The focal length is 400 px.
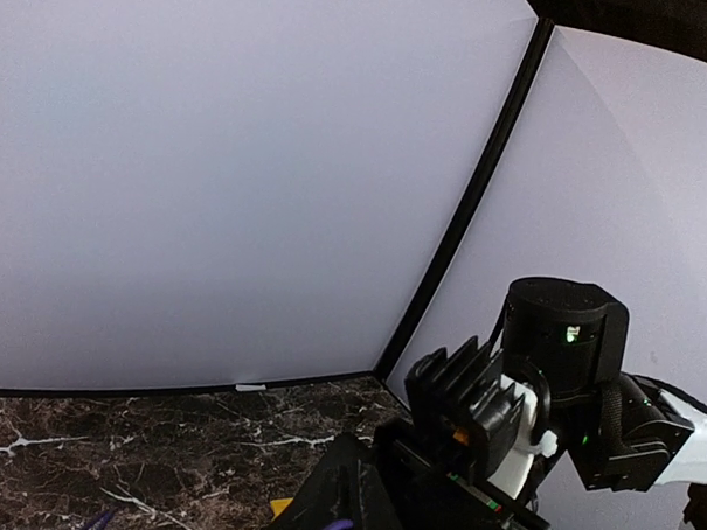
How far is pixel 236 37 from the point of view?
1.452 feet

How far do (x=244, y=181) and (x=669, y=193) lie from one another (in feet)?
2.374

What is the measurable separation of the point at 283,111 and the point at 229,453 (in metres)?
0.516

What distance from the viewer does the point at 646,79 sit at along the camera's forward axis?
22.76 inches

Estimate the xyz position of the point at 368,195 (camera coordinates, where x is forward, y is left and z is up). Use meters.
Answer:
(0.707, -0.027, 0.124)

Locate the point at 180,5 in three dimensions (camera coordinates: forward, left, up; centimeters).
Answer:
(37.9, 20.4, 31.2)

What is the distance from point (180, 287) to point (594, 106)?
2.739 ft

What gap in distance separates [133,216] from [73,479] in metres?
0.360

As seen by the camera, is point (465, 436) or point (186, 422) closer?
point (465, 436)

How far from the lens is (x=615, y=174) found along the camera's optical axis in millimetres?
639

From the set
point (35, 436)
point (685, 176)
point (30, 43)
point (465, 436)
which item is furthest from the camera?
point (685, 176)

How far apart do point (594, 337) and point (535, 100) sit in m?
0.762

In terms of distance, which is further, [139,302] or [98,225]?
[139,302]

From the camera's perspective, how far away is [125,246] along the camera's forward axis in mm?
486

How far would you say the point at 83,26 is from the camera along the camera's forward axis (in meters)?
0.324

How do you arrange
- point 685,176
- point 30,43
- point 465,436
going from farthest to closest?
point 685,176 → point 30,43 → point 465,436

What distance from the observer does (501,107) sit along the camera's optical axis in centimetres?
80.9

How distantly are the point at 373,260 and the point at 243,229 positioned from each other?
0.972 feet

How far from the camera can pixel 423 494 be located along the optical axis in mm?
149

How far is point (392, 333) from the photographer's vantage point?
0.963 meters

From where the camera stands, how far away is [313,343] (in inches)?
31.77

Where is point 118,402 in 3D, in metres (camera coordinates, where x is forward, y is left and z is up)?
(0.530, 0.368, -0.215)

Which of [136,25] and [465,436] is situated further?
[136,25]
